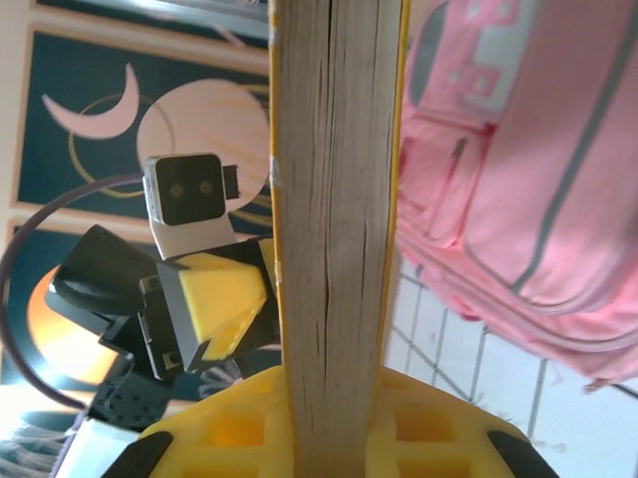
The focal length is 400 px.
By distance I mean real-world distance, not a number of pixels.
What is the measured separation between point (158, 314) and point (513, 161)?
27.6cm

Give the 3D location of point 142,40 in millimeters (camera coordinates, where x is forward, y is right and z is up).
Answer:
(716, -320, 361)

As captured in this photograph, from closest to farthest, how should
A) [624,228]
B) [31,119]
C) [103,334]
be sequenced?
[624,228] → [103,334] → [31,119]

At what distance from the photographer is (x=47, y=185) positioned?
723 millimetres

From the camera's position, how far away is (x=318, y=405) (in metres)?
0.060

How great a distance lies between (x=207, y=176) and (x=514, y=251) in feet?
0.738

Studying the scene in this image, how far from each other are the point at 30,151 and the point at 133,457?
0.847 meters

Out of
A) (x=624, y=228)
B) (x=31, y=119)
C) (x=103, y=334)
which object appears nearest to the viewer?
(x=624, y=228)

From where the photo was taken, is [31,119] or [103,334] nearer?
[103,334]

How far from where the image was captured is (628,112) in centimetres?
22.0

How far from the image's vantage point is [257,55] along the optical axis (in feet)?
2.437

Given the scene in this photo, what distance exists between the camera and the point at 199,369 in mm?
201

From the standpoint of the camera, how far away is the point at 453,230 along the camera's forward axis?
0.374 metres

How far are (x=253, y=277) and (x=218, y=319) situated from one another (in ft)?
0.080

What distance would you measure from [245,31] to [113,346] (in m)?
0.635

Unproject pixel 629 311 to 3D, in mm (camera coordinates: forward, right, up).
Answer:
(225, 178, -42)

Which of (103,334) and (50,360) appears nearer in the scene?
(103,334)

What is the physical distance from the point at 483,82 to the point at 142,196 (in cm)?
61.6

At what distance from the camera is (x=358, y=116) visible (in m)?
0.053

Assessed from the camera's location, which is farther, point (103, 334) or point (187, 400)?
point (187, 400)

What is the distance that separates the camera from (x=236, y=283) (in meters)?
0.175

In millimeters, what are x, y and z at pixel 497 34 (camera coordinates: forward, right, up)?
(338, 152, 175)

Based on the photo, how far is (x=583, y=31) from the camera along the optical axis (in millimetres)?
256
